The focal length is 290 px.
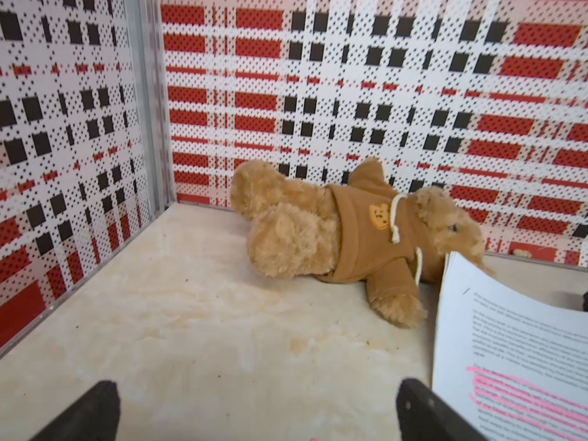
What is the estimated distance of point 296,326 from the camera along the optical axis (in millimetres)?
301

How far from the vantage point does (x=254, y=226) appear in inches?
10.34

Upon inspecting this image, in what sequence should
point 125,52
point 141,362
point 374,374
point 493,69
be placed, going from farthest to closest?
point 493,69 → point 125,52 → point 374,374 → point 141,362

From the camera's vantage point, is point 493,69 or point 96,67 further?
point 493,69

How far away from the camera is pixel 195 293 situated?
0.318m

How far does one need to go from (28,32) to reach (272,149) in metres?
0.337

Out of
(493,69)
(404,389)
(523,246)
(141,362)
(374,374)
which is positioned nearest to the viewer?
(404,389)

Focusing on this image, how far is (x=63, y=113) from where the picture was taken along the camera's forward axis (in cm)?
31.6

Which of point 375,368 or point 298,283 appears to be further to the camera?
point 298,283

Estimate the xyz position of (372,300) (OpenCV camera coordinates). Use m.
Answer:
(0.084, 0.083, 0.336)

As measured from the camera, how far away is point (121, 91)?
1.349 ft

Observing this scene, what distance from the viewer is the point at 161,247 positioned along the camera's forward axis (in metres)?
0.386

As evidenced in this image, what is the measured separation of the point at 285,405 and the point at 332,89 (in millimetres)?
401

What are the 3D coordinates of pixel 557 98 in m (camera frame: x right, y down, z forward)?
(0.350, -0.153, 0.451)

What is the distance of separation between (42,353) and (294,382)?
0.731 ft

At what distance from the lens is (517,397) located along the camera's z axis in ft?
0.882

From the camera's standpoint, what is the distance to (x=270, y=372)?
251mm

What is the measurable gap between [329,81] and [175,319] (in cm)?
37.8

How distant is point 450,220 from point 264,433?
289 millimetres

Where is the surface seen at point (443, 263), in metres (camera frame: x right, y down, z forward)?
(0.166, 0.047, 0.358)

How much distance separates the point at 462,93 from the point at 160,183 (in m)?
0.492

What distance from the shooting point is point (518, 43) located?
1.389ft
